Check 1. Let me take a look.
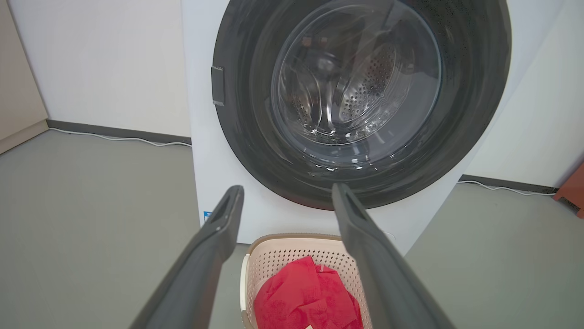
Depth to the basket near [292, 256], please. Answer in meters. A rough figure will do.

0.60 m

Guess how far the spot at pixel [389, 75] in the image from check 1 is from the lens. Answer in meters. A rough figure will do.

0.42 m

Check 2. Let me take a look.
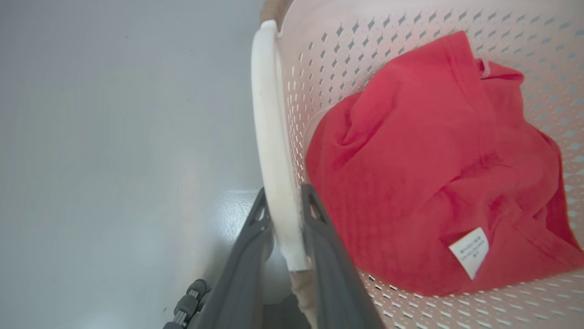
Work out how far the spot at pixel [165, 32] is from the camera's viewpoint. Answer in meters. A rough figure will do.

0.36 m

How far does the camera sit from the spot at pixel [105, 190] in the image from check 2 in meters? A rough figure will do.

0.34 m

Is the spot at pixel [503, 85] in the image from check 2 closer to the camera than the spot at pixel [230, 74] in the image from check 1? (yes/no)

yes

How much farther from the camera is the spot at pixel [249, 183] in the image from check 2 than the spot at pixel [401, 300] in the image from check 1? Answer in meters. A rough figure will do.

0.29 m

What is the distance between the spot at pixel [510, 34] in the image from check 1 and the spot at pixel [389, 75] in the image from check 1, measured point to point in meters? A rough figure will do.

0.18 m

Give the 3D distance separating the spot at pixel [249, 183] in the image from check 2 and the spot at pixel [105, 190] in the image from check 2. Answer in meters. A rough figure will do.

0.22 m

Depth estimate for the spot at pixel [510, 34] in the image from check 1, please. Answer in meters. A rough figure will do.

0.32 m

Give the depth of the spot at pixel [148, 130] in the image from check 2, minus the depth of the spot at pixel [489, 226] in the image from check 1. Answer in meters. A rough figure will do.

-0.61 m

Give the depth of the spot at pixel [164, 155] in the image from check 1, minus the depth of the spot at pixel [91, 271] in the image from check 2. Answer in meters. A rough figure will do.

0.75 m

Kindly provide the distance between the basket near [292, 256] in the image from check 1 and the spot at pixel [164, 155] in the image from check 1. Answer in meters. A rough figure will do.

0.85 m

